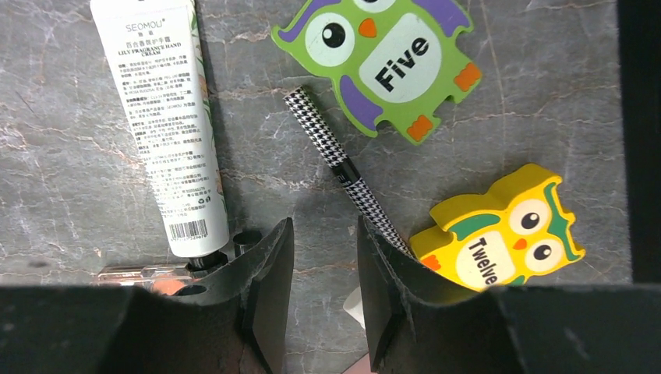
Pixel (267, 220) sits 6.3 inches from the camera.
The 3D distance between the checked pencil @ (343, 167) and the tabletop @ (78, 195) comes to 4.7 inches.
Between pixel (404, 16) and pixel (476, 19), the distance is 1.2 inches.
